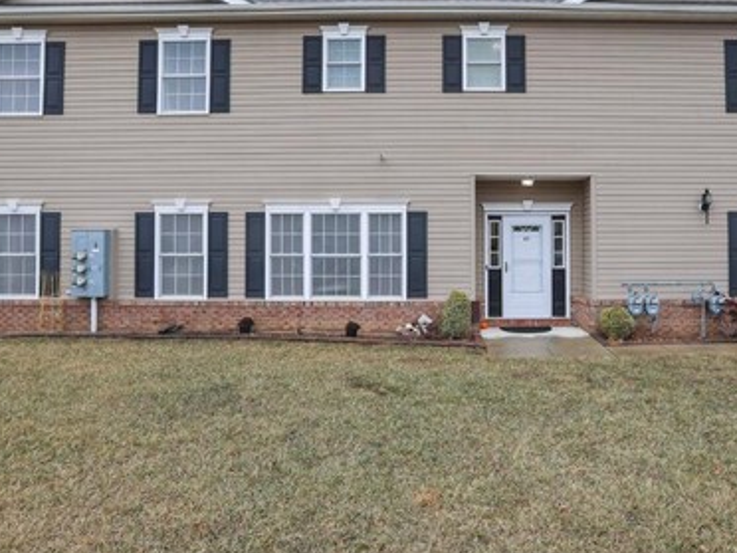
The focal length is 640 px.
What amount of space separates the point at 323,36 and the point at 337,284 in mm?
4565

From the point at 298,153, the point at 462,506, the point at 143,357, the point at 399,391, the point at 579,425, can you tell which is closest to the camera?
the point at 462,506

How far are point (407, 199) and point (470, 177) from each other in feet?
4.01

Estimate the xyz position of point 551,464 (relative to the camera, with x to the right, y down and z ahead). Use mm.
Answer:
(1511, 1532, 5230)

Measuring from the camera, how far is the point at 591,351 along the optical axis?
9.68 m

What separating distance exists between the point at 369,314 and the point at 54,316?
5.76m

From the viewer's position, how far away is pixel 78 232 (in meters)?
12.2

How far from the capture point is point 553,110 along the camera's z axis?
36.9 feet

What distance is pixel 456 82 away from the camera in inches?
449

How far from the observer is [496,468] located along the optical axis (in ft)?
17.0

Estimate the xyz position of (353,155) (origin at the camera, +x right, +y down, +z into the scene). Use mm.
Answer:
(-243, -2227, 11723)

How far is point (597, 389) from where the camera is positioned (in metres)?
7.52

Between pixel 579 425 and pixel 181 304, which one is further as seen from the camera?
pixel 181 304

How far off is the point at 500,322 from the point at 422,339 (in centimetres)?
218

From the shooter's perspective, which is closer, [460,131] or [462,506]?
[462,506]

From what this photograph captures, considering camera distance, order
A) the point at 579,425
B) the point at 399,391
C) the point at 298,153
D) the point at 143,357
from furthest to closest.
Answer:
the point at 298,153 > the point at 143,357 > the point at 399,391 > the point at 579,425

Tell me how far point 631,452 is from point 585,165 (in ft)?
23.0

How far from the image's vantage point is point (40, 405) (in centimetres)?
754

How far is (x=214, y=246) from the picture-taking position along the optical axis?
1214 cm

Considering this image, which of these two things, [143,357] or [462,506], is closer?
[462,506]

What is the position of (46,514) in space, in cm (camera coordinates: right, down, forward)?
(-214, 158, 475)

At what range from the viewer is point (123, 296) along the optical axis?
1243cm

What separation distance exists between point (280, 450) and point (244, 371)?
3177 mm
